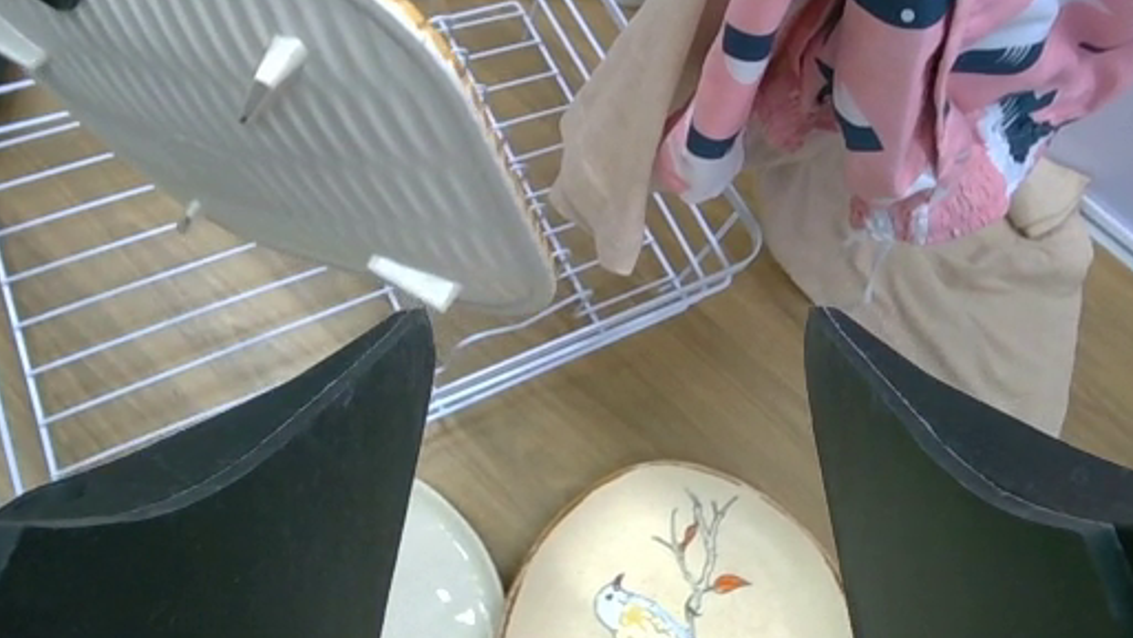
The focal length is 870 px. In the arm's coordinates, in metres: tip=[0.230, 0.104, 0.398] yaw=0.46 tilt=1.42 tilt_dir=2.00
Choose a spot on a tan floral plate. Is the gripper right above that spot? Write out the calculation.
Tan floral plate: at (676, 612)
Going straight down, the gripper lands at: (486, 606)
Gap right in the image ≈ 0.106 m
Gap up in the image ≈ -0.001 m
Image right, in the arm's axes = (cos(yaw), sin(yaw)) = (cos(0.46), sin(0.46)) = (0.896, 0.444)
Image up, in the arm's axes = (-sin(yaw), cos(yaw)) = (-0.444, 0.896)
Move = gap right × image right + gap up × image up = 0.106 × (0.896, 0.444) + (-0.001) × (-0.444, 0.896) = (0.095, 0.046) m
Target = tip + move = (0.230, 0.104) + (0.095, 0.046) = (0.325, 0.150) m
Distance to move = √(0.095² + 0.046²) = 0.106 m
Lined up (within 0.02 m)? 0.106 ≥ 0.02, so no
